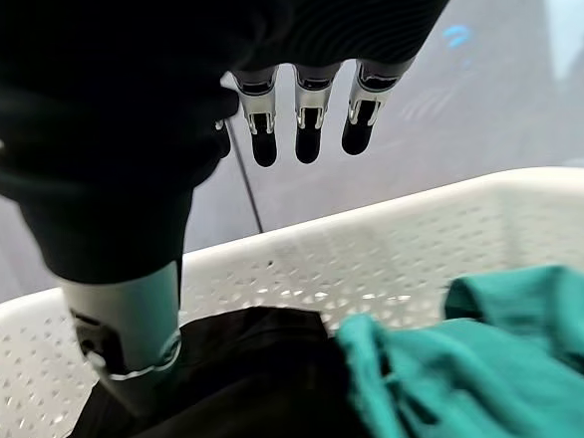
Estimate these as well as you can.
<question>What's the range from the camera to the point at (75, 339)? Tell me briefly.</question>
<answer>Roughly 19.7 centimeters from the viewpoint.</answer>
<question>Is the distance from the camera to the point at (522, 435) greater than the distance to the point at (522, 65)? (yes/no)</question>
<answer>no</answer>
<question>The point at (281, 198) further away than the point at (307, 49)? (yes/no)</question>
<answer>yes</answer>
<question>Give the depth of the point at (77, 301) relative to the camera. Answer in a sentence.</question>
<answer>I'd estimate 6.1 centimeters.</answer>
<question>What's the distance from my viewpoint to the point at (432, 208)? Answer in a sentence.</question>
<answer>The camera is 23.7 centimeters from the point at (432, 208).</answer>
